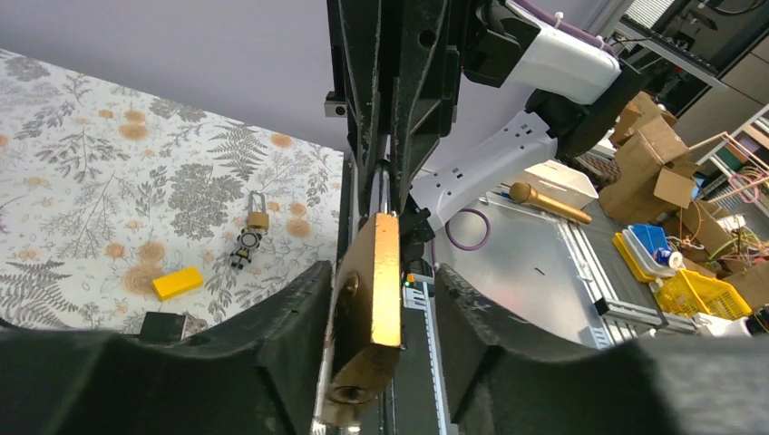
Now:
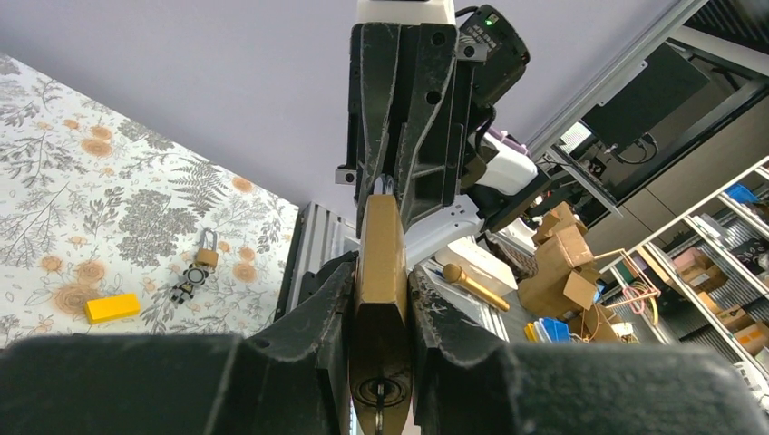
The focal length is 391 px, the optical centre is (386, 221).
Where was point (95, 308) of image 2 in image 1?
[161, 286]
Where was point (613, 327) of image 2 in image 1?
[720, 222]
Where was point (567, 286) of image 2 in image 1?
[657, 186]
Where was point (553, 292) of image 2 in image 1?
[642, 195]
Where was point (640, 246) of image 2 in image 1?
[748, 125]
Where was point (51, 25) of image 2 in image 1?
[61, 17]
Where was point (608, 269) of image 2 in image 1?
[708, 159]
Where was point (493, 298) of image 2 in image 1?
[572, 212]
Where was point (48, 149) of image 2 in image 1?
[90, 142]
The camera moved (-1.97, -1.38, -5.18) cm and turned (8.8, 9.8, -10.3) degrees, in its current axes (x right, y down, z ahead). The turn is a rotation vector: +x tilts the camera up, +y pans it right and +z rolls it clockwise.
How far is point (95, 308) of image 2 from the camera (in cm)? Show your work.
Same point in image 1: (161, 286)
Lens distortion: small
Corrected for the turn = (161, 286) rotated by (-8.8, -9.8, 10.3) degrees = (36, 307)
Disparity in x = 36 - 95 = -59 px
Pixels from centre = 36 - 386 = -350 px
Depth = (focal length * move right - pixels from centre * move ahead) / disparity = (391 * (-1.97) - (-350) * (-5.18)) / (-59) = (-770.27 - 1813) / (-59) = -2583.27 / (-59) = 43.8 cm
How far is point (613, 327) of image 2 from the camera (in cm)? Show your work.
Same point in image 1: (720, 222)
Lens distortion: small
Corrected for the turn = (720, 222) rotated by (-8.8, -9.8, 10.3) degrees = (614, 328)
Disparity in x = 614 - 613 = 1 px, too small to triangulate
Estimated depth ≈ 329.8 cm
